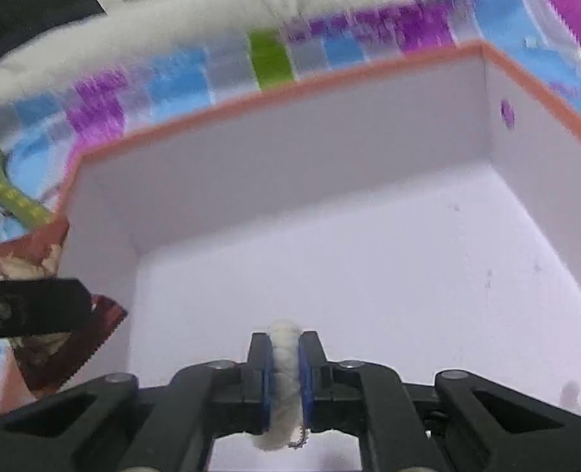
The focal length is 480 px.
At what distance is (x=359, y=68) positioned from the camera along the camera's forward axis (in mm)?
333

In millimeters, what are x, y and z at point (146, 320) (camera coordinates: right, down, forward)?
(-114, 67, 360)

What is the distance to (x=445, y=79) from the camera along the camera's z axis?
0.343 metres

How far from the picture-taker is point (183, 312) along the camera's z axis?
358 millimetres

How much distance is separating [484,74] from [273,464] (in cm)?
31.7

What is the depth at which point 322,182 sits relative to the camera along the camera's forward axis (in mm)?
394

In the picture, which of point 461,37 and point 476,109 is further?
point 461,37

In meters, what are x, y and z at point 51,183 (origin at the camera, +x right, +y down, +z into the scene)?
(-0.291, -0.063, 0.523)

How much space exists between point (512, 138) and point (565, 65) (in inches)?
9.51

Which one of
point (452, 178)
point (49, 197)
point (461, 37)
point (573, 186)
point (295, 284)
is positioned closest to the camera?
point (573, 186)

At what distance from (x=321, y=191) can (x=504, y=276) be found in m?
0.167

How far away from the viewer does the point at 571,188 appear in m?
0.267

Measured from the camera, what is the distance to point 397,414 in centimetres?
7.6

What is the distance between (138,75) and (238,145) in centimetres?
32.5

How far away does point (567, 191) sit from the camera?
0.273 meters

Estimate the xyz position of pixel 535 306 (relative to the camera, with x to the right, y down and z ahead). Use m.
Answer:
(0.165, 0.048, 0.286)

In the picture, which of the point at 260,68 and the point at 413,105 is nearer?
the point at 413,105

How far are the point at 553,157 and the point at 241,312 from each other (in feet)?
0.811

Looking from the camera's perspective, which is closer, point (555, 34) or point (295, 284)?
point (295, 284)

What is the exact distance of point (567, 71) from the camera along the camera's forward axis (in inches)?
18.13

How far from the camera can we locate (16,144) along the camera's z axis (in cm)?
60.5

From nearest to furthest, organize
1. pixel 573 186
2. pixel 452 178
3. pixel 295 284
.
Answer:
pixel 573 186
pixel 295 284
pixel 452 178

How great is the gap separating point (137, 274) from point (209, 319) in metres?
0.094
